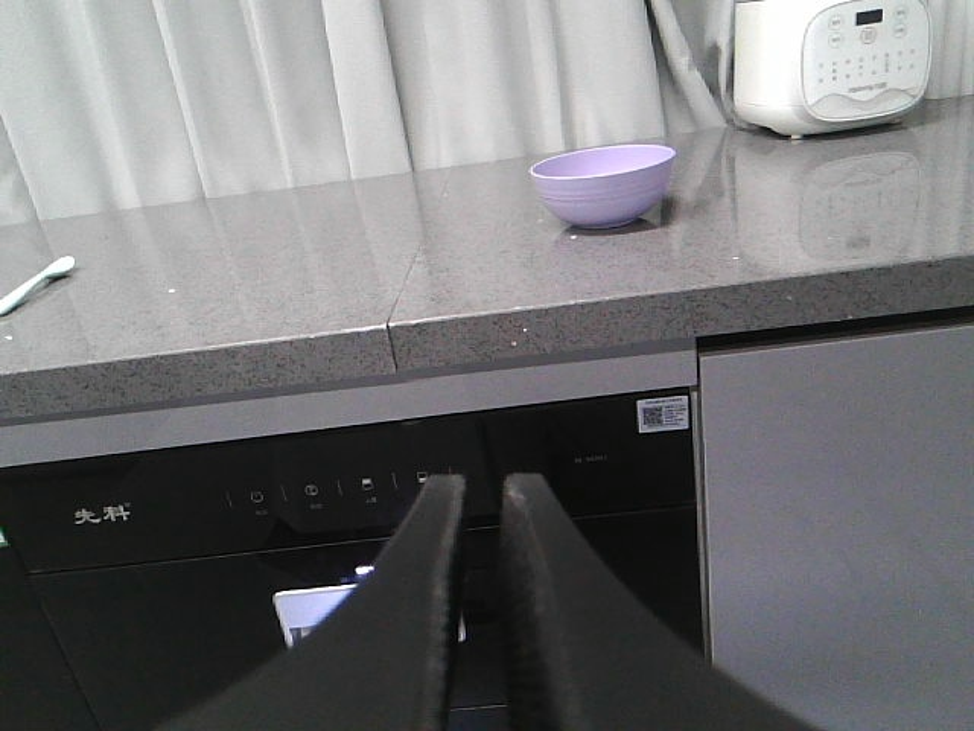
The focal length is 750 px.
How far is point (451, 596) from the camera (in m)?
0.092
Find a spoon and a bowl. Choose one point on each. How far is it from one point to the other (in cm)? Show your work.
Spoon: at (55, 270), depth ≈ 81.9 cm
Bowl: at (597, 186), depth ≈ 65.1 cm
Offset across the image ≈ 56.1 cm
Depth offset = 81.9 - 65.1 = 16.8 cm
Distance = √(offset across the image² + depth offset²) = √(56.1² + 16.8²) = 58.6 cm
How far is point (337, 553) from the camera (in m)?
0.660
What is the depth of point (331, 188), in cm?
110.7
